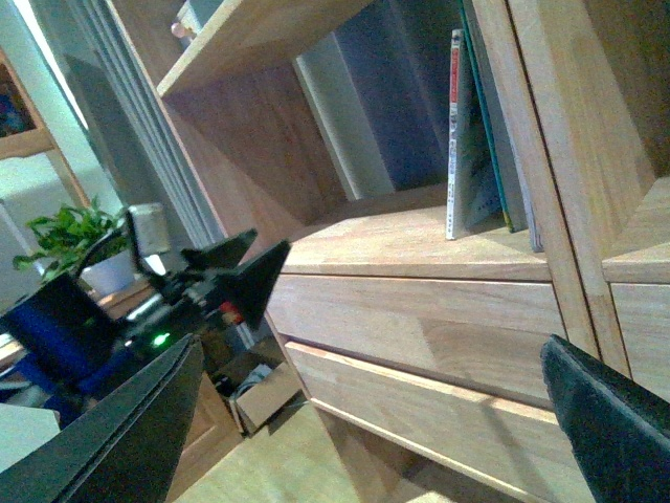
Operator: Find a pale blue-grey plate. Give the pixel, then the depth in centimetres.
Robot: I can't see the pale blue-grey plate here.
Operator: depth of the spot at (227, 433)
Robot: Judging by eye, the spot at (227, 433) is 158.8 cm from the camera.
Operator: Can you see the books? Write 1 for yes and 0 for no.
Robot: 1
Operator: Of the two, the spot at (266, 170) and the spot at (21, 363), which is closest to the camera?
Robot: Between the spot at (266, 170) and the spot at (21, 363), the one more in the foreground is the spot at (21, 363).
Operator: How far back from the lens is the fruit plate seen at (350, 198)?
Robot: I can't find the fruit plate in this picture.
